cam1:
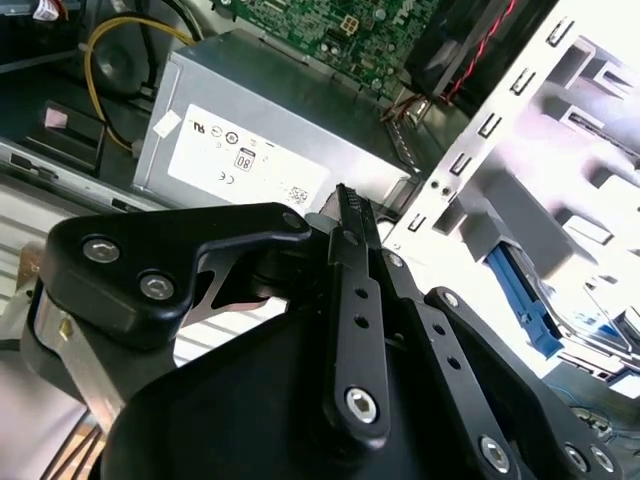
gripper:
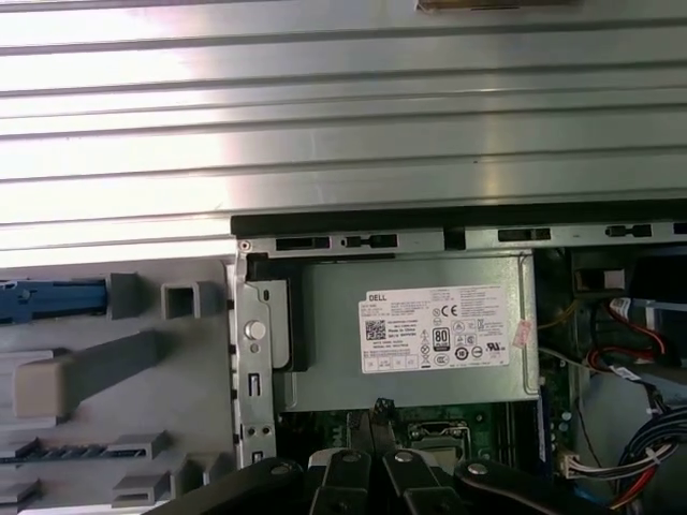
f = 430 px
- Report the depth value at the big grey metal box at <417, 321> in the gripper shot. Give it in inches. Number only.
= 8.7
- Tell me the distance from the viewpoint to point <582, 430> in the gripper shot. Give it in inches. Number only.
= 14.3
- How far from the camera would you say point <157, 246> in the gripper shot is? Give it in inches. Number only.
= 14.8
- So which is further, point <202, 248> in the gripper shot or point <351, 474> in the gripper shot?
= point <202, 248> in the gripper shot
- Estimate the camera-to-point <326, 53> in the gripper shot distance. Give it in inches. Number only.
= 15.1
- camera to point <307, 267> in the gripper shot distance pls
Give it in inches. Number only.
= 8.6
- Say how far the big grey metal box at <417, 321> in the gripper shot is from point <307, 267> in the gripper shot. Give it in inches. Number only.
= 2.5
